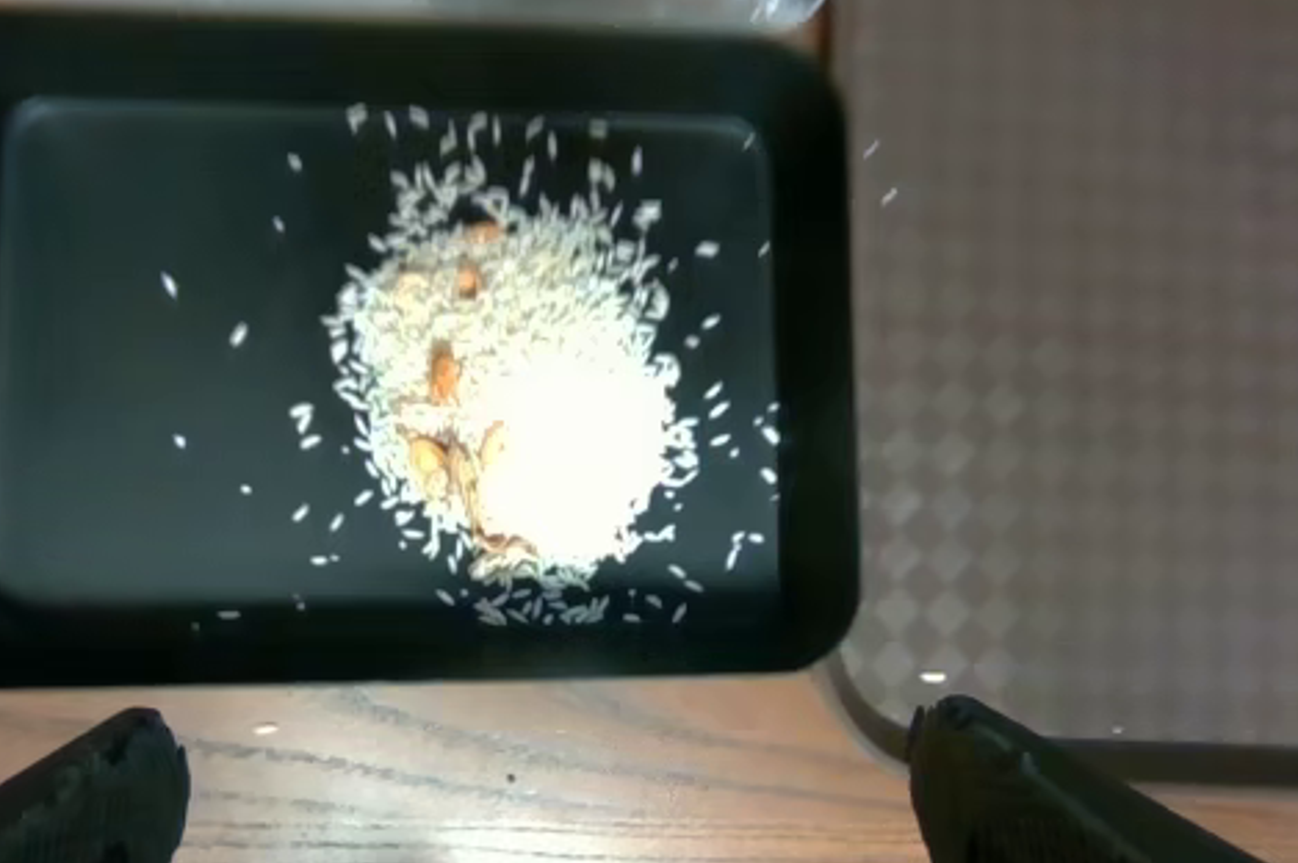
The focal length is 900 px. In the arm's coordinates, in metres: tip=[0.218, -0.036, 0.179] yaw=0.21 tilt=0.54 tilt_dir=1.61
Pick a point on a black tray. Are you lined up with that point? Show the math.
Black tray: pixel (84, 560)
Spot straight below the gripper: (472, 583)
Gap right in the picture: about -0.119 m
Gap up in the picture: about 0.007 m
Picture right, in the arm's axes = (cos(yaw), sin(yaw)) = (cos(0.21), sin(0.21)) = (0.978, 0.208)
Picture up, in the arm's axes = (-sin(yaw), cos(yaw)) = (-0.208, 0.978)
Move = gap right * picture right + gap up * picture up = -0.119 * (0.978, 0.208) + 0.007 * (-0.208, 0.978) = (-0.118, -0.018) m
Target = tip + move = (0.218, -0.036) + (-0.118, -0.018) = (0.100, -0.054) m
Length of the move = sqrt((-0.118)^2 + (-0.018)^2) = 0.119 m
Lined up (within 0.02 m)? 0.119 >= 0.02, so no
